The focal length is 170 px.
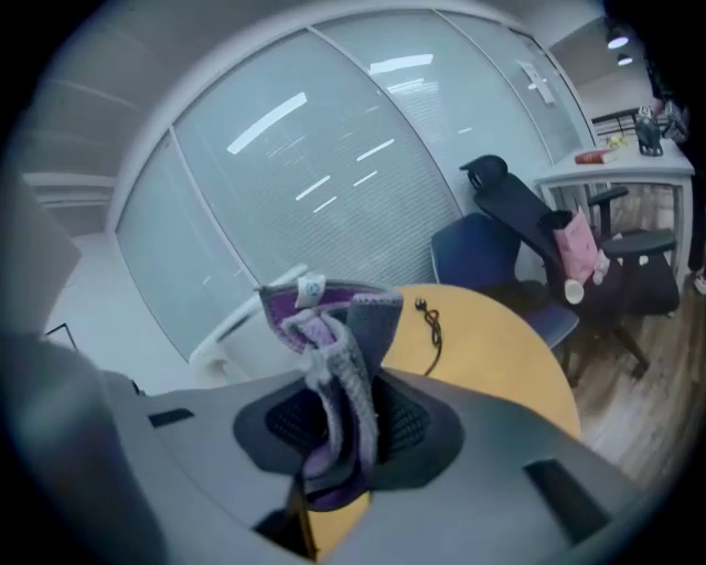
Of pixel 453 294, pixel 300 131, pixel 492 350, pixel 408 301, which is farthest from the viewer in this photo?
pixel 300 131

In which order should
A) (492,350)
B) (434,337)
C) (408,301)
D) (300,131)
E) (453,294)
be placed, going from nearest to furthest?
(492,350) → (434,337) → (453,294) → (408,301) → (300,131)

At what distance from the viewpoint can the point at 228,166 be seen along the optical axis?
2.072 feet

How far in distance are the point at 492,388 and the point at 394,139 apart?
0.953 meters

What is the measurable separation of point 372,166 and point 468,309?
2.332 feet

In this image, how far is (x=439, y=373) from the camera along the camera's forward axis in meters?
0.247

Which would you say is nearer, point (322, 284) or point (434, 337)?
point (322, 284)

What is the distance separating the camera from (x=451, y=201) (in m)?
0.725

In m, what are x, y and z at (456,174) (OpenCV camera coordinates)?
(0.512, -0.541, 0.678)

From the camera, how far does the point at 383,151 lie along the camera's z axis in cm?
65.6

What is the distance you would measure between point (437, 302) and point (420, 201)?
1.792 ft

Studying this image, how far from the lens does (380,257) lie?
788 mm

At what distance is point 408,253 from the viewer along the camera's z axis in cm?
78.7

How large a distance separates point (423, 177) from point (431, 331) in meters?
0.726

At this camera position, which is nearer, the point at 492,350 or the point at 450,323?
the point at 492,350

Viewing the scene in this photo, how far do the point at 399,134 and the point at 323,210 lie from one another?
1.749 ft

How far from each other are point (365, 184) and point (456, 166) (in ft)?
1.595

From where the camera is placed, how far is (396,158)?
666mm

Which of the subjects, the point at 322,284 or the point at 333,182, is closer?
the point at 322,284

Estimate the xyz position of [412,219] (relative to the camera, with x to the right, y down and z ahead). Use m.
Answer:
(0.275, -0.302, 0.745)

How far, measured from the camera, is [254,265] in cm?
77.4

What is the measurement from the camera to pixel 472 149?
639mm

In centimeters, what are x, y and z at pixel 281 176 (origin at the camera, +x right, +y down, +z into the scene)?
(-34.2, -49.9, 67.0)
